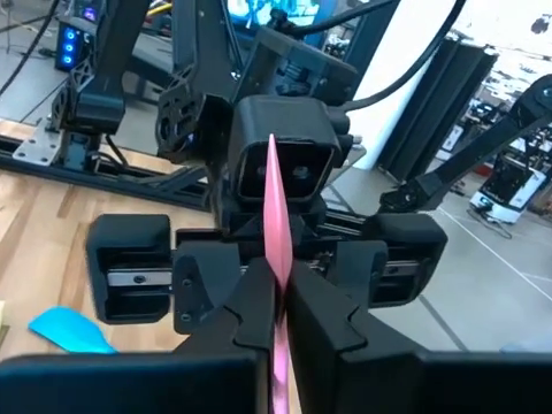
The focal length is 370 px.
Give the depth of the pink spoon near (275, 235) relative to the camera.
Approximately 9.9 centimeters.
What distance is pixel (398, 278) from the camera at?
About 22.6 centimeters from the camera.
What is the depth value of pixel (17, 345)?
Approximately 29.9 centimeters.
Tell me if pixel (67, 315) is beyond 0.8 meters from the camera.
No
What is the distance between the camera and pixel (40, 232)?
Somewhere near 42.5 centimeters.
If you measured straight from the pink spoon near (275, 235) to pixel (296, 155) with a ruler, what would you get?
Just about 8.6 centimeters.
